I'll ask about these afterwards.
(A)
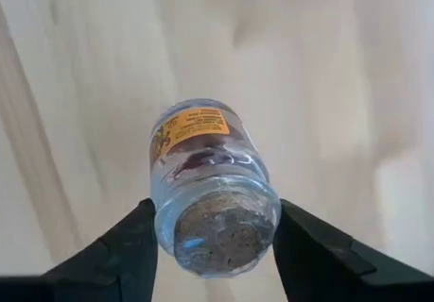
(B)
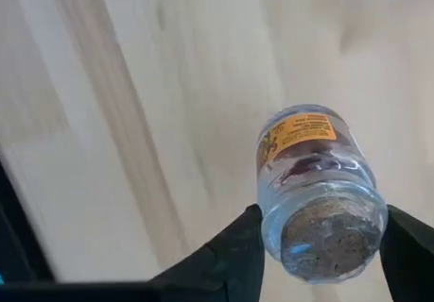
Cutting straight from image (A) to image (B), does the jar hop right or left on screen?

right

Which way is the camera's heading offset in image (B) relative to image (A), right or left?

left

